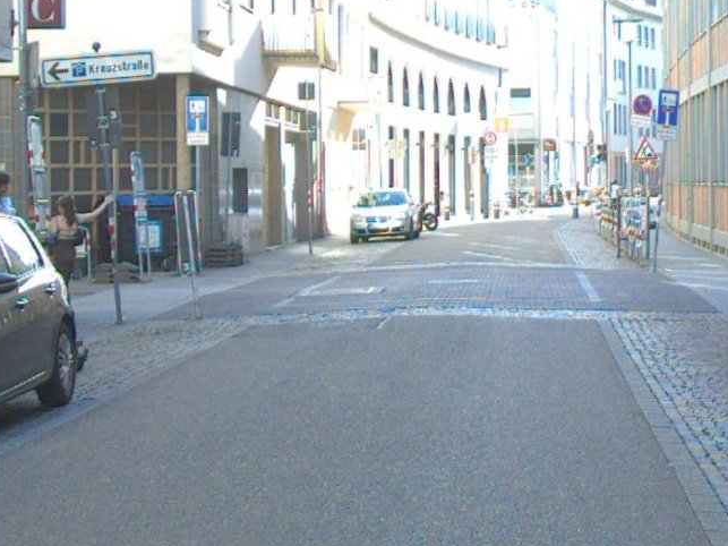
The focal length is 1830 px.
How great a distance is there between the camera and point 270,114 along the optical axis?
44880 millimetres

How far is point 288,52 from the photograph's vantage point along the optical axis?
43284 millimetres

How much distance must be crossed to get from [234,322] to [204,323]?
0.58 meters

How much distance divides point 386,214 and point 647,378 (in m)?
36.9

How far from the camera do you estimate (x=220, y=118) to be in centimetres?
3795

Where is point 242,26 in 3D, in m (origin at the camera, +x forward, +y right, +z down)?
(40.09, -2.64, -5.14)

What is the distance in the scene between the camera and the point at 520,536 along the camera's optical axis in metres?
8.05

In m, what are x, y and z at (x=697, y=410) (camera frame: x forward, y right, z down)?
(12.66, 2.32, 0.92)

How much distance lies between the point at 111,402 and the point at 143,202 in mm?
18073

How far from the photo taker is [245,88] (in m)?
40.6

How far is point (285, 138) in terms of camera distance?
47419mm

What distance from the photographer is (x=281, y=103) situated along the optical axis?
4692 cm

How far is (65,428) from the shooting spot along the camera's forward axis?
41.4 ft

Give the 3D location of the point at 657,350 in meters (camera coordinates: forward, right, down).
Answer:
(17.31, 2.79, 0.70)

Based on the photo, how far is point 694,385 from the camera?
14.3 m
